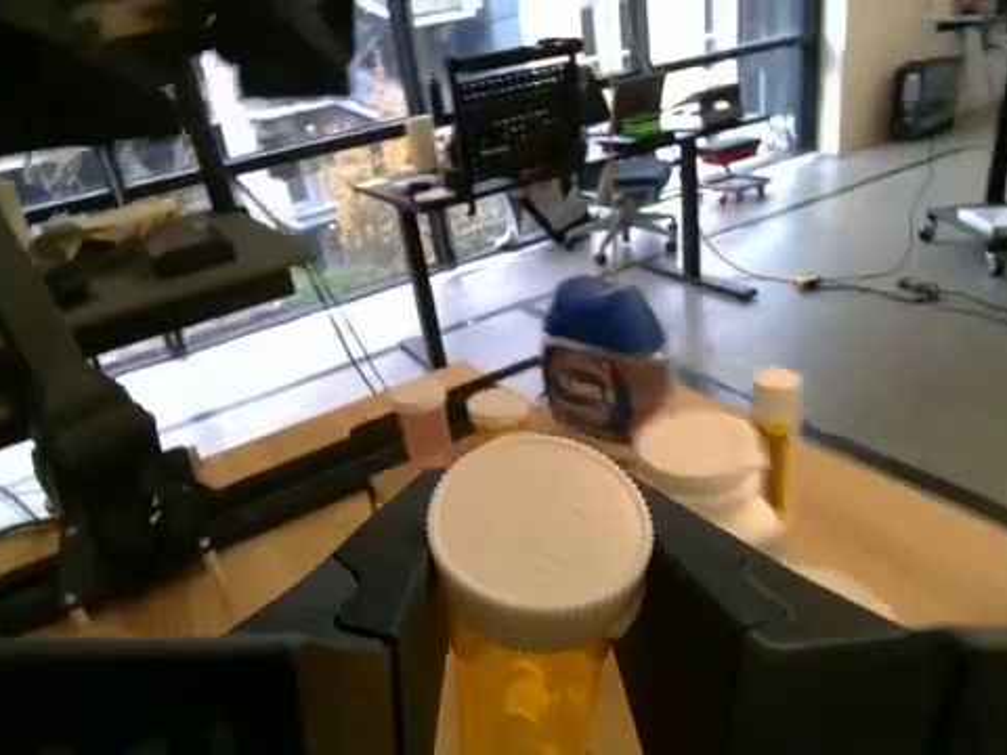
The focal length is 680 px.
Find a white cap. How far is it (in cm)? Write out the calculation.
Location: (540, 533)
Endpoints: (431, 542), (651, 542)
Size in the image = 651 - 431 = 220 px
Physical size ~ 2.5 cm
Distance from the camera = focal length * physical size / size in the image = 680 * 2.5 / 220 = 7.7 cm
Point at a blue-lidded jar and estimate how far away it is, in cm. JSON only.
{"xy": [605, 359], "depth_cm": 32.8}
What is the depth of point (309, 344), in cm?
339.3
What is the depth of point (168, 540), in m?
0.573
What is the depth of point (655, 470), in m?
0.217
